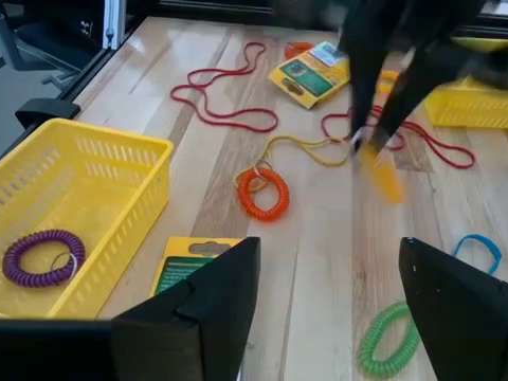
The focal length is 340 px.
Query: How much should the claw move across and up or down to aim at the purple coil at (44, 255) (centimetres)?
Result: 20.5 left; 8.2 down
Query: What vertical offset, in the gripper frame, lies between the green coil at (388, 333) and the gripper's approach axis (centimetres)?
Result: 12.1 down
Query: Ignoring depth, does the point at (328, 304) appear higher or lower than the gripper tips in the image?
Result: lower
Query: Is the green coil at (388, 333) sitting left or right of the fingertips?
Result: right
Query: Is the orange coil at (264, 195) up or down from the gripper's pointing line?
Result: down
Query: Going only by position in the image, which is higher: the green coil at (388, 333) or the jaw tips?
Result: the jaw tips
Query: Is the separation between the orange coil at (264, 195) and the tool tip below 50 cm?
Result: yes
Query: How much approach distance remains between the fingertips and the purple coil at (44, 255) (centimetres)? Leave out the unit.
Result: 13.1
